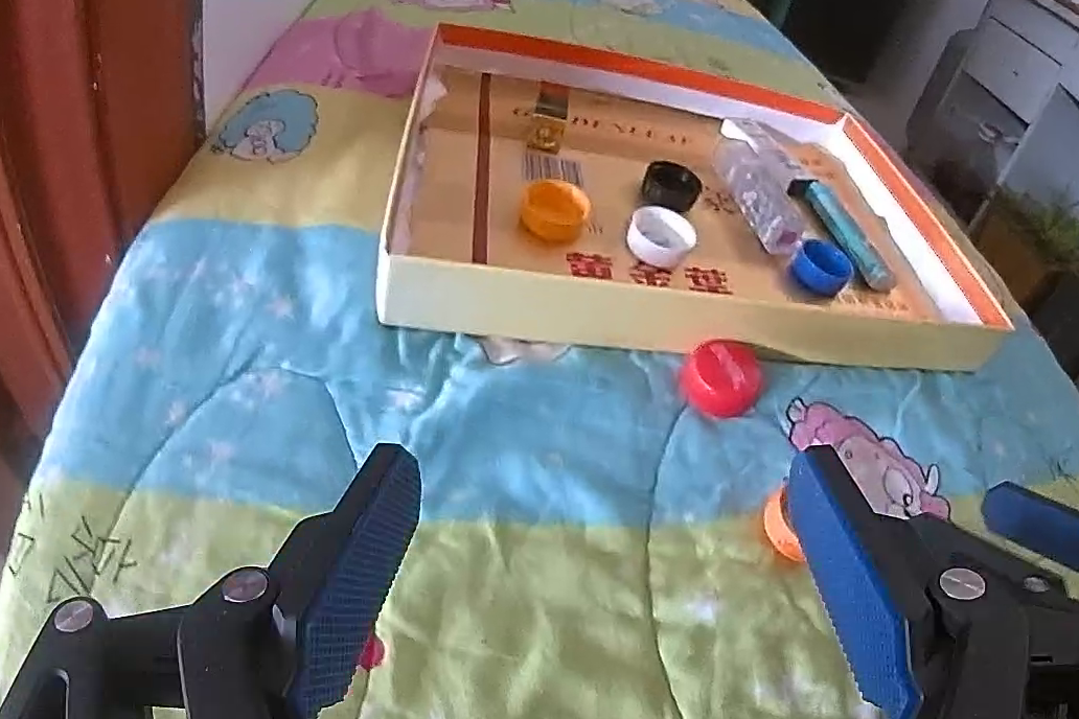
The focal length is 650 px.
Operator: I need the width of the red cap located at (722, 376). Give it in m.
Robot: 0.032
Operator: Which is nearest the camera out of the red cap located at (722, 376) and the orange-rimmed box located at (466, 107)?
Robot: red cap
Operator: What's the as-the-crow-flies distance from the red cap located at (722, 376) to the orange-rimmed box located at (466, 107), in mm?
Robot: 214
